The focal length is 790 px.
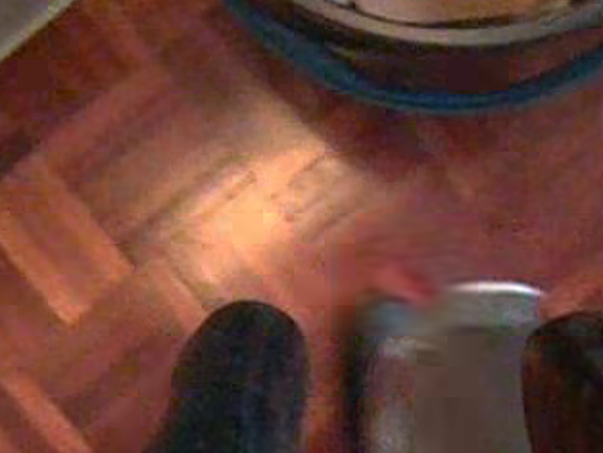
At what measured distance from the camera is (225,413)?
0.229 feet

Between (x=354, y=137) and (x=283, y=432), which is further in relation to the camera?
(x=354, y=137)

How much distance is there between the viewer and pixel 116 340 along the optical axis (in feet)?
2.137

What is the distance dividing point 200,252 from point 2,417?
0.715 ft

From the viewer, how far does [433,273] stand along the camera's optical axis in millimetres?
633

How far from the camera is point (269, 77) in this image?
2.113 feet

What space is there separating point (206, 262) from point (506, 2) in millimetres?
321

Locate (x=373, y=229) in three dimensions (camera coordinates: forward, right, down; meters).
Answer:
(0.637, 0.059, 0.004)

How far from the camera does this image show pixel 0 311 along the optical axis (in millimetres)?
662

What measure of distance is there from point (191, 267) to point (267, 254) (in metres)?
0.065

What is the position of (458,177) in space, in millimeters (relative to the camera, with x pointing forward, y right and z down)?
(630, 127, -38)

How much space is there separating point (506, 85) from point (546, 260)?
233 millimetres

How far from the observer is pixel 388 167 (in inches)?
25.06

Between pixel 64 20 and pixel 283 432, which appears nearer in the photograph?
pixel 283 432

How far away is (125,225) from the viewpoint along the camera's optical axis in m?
0.653

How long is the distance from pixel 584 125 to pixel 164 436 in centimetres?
61.1

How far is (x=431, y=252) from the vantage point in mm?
633

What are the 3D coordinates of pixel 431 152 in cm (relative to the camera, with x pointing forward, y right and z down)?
(63.4, 10.6, -5.8)

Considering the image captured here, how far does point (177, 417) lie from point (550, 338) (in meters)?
0.048

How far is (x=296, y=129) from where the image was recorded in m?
0.644
